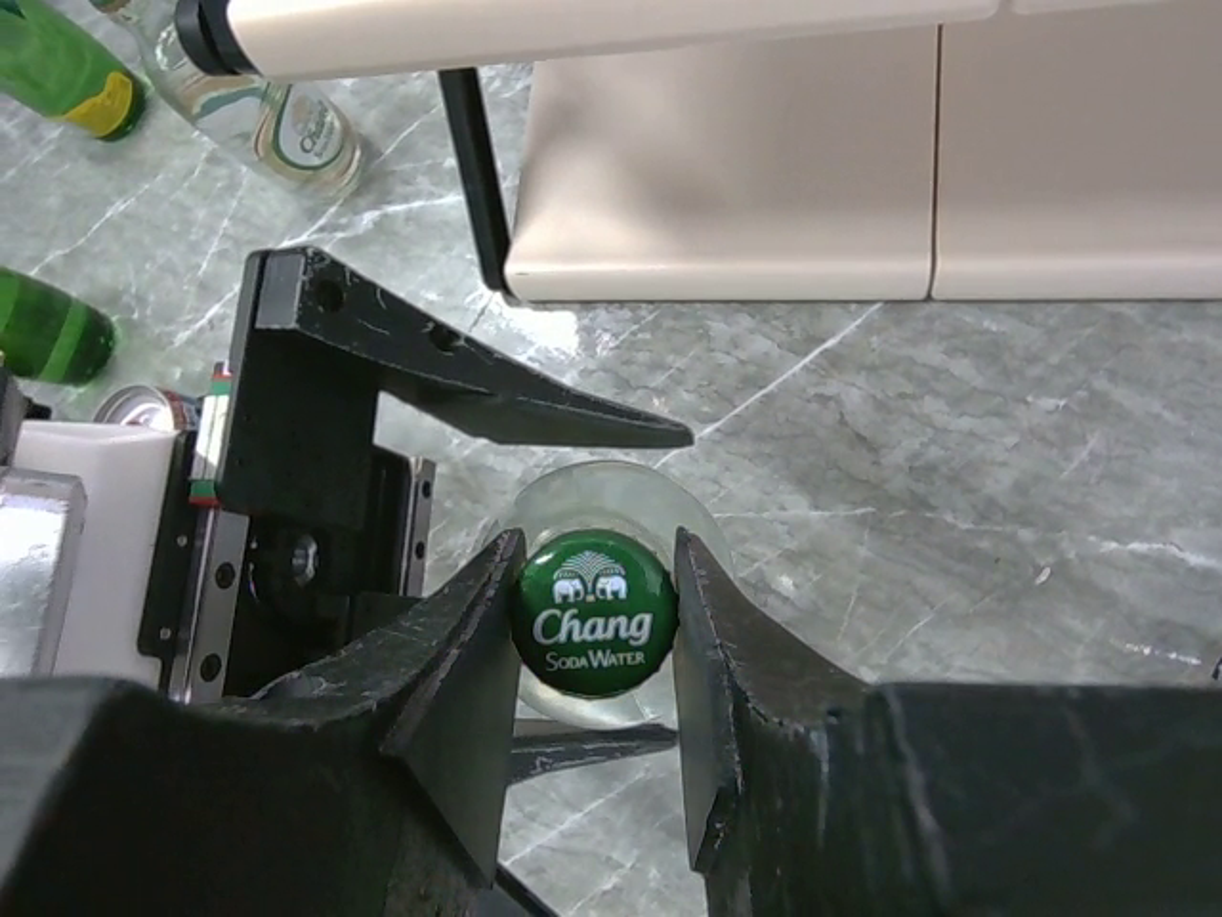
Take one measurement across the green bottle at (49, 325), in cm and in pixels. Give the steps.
True size ~ 6.2 cm
Opposite edges: (32, 376), (62, 291)
Size in pixels = sqrt((62 - 32)**2 + (376 - 291)**2) = 90 px
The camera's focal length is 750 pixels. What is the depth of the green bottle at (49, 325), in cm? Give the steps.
Distance from the camera = focal length * true size / size in pixels = 750 * 6.2 / 90 = 51.7 cm
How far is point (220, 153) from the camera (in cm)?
54.1
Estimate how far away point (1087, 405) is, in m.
0.362
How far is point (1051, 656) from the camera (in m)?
0.349
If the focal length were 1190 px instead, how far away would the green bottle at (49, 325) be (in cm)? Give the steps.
Distance from the camera = focal length * true size / size in pixels = 1190 * 6.2 / 90 = 82.0 cm
